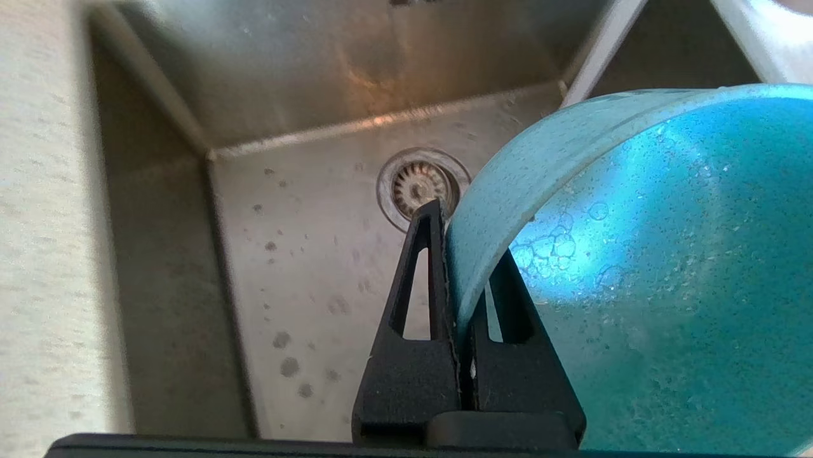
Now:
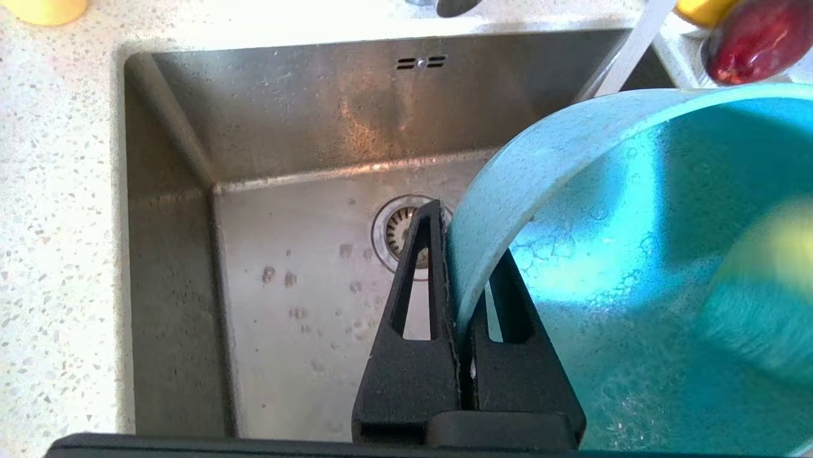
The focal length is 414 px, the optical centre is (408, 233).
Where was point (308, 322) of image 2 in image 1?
[317, 288]
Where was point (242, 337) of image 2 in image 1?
[250, 307]
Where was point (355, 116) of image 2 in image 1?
[349, 64]
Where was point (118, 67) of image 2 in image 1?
[76, 18]
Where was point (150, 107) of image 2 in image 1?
[123, 66]
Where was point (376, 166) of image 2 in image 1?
[377, 120]
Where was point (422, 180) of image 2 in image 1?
[429, 133]
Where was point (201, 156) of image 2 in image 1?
[189, 119]
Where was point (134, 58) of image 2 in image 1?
[95, 9]
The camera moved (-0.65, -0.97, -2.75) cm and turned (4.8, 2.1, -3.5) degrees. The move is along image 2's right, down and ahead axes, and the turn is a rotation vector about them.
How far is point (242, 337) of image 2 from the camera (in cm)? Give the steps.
In image 1: (250, 307)
Lens distortion: small
Corrected for the turn = (250, 307) rotated by (-4.8, -2.1, 3.5) degrees = (224, 334)
Disparity in x = 224 - 242 = -18 px
Pixels from centre = 224 - 408 = -184 px
Depth = (focal length * move right - pixels from centre * move ahead) / disparity = (414 * (-0.65) - (-184) * (-2.75)) / (-18) = (-269.1 - 506) / (-18) = -775.1 / (-18) = 43.1 cm
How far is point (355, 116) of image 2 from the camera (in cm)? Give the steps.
In image 1: (349, 64)
Lens distortion: small
Corrected for the turn = (349, 64) rotated by (-4.8, -2.1, 3.5) degrees = (345, 99)
Disparity in y = 99 - 116 = -17 px
Pixels from centre = 99 - 233 = -134 px
Depth = (focal length * move down - pixels from centre * move ahead) / disparity = (414 * (-0.97) - (-134) * (-2.75)) / (-17) = (-401.58 - 368.5) / (-17) = -770.08 / (-17) = 45.3 cm
